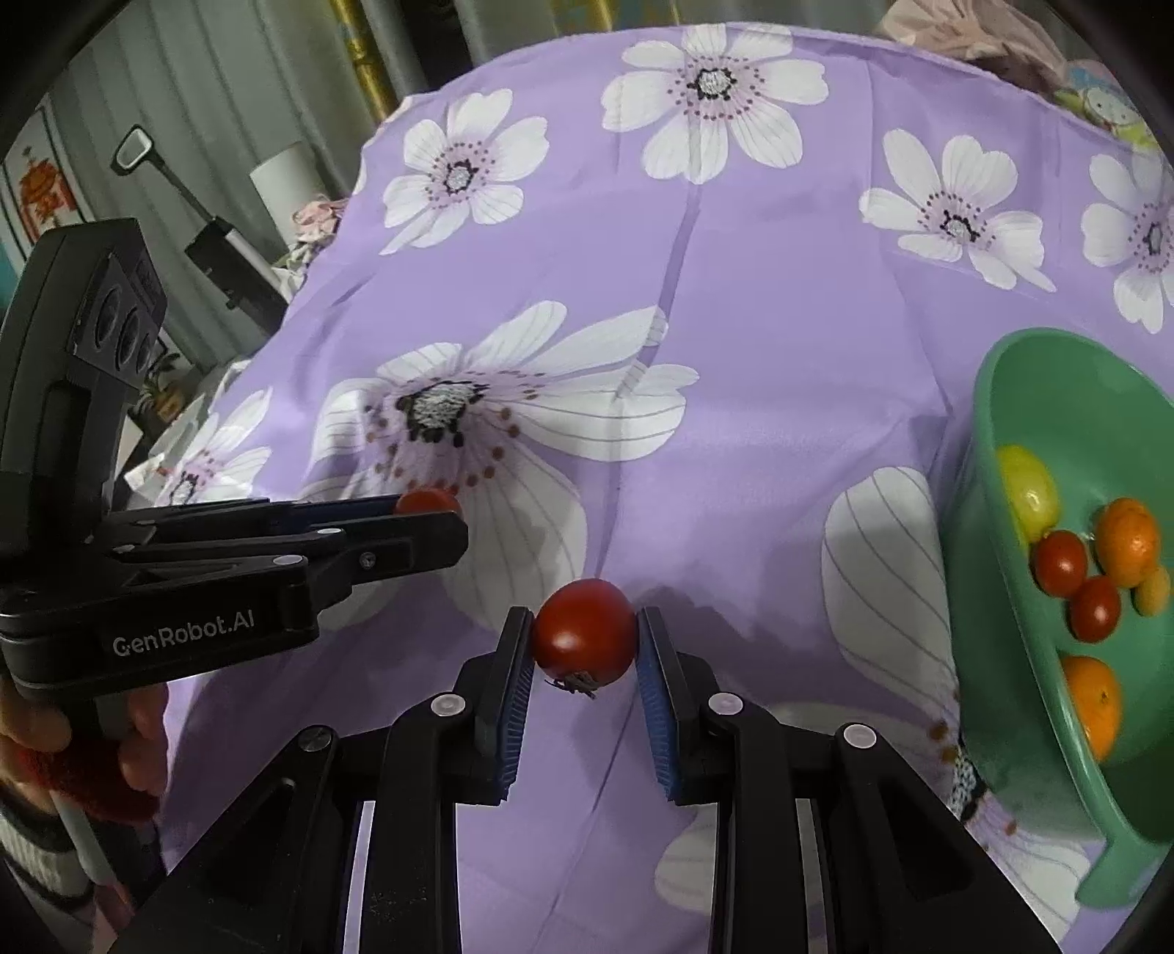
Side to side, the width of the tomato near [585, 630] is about 2.8 centimeters.
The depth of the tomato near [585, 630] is 10.7 centimeters.
